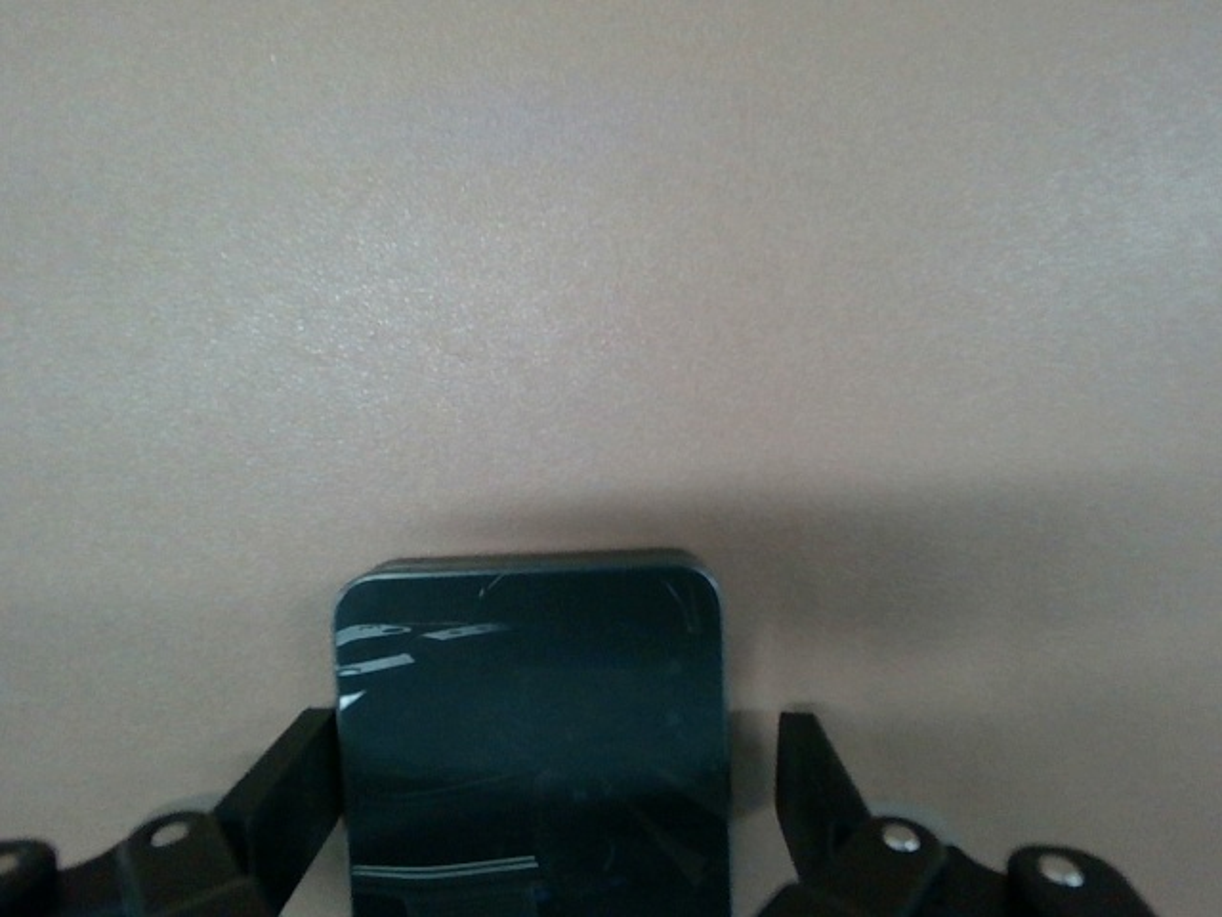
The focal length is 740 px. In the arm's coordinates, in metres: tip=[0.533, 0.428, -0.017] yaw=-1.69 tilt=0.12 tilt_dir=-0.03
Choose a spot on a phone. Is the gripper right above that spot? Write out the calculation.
Phone: at (531, 705)
Spot straight below the gripper: (567, 730)
Error right in the picture ~ -0.005 m
Error up in the picture ~ 0.016 m
Picture right, in the arm's axes = (cos(yaw), sin(yaw)) = (cos(-1.69), sin(-1.69)) = (-0.119, -0.993)
Picture up, in the arm's axes = (-sin(yaw), cos(yaw)) = (0.993, -0.119)
Move = error right * picture right + error up * picture up = -0.005 * (-0.119, -0.993) + 0.016 * (0.993, -0.119) = (0.016, 0.003) m
Target = tip + move = (0.533, 0.428) + (0.016, 0.003) = (0.549, 0.431) m
Distance to move = sqrt(0.016**2 + 0.003**2) = 0.016 m
Lined up (within 0.02 m)? 0.016 < 0.02, so yes
